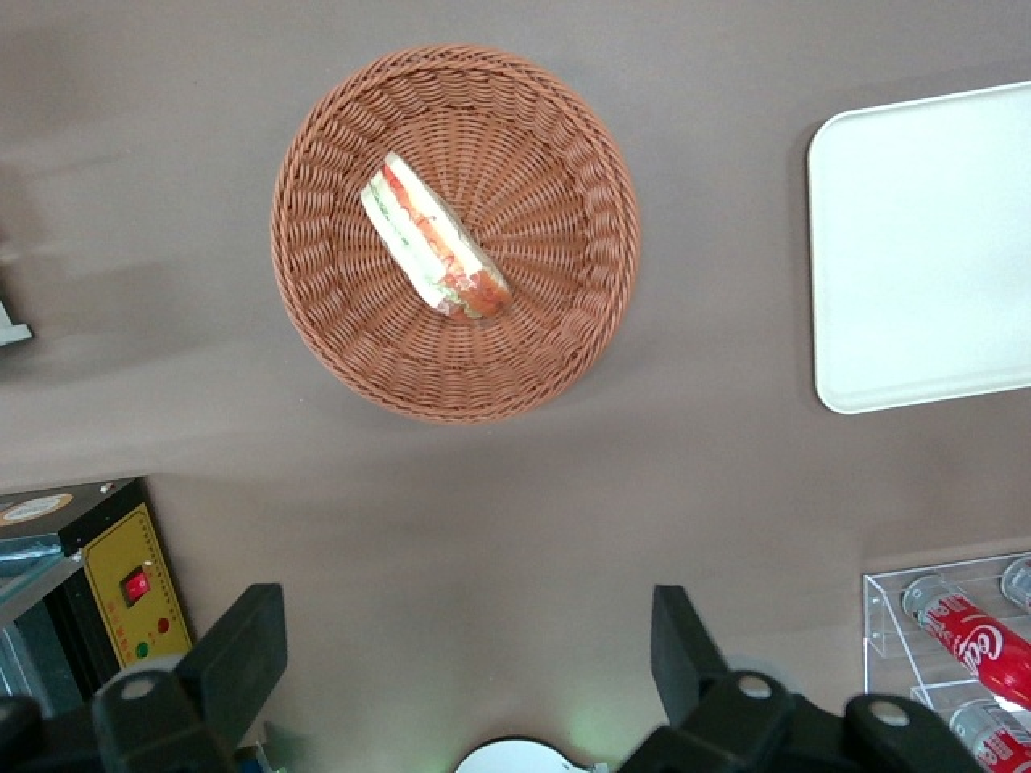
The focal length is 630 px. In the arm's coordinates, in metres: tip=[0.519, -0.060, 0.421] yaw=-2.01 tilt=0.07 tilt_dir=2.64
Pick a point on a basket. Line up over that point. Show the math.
Basket: at (550, 324)
Going straight down, the gripper lands at: (505, 348)
Offset right in the image ~ 0.040 m
Offset up in the image ~ 0.021 m
Image right, in the arm's axes = (cos(yaw), sin(yaw)) = (cos(-2.01), sin(-2.01)) = (-0.425, -0.905)
Image up, in the arm's axes = (-sin(yaw), cos(yaw)) = (0.905, -0.425)
Move = offset right * image right + offset up * image up = 0.040 * (-0.425, -0.905) + 0.021 * (0.905, -0.425) = (0.002, -0.045) m
Target = tip + move = (0.519, -0.060) + (0.002, -0.045) = (0.521, -0.105) m
Distance to move = sqrt(0.002**2 + (-0.045)**2) = 0.045 m
Lined up to begin with (within 0.02 m)? 0.045 >= 0.02, so no
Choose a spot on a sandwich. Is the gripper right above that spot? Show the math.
Sandwich: at (432, 240)
Going straight down, the gripper lands at: (505, 348)
Offset right in the image ~ -0.049 m
Offset up in the image ~ 0.093 m
Image right, in the arm's axes = (cos(yaw), sin(yaw)) = (cos(-2.01), sin(-2.01)) = (-0.425, -0.905)
Image up, in the arm's axes = (-sin(yaw), cos(yaw)) = (0.905, -0.425)
Move = offset right * image right + offset up * image up = -0.049 * (-0.425, -0.905) + 0.093 * (0.905, -0.425) = (0.105, 0.005) m
Target = tip + move = (0.519, -0.060) + (0.105, 0.005) = (0.624, -0.055) m
Distance to move = sqrt(0.105**2 + 0.005**2) = 0.105 m
Lined up (within 0.02 m)? 0.105 >= 0.02, so no
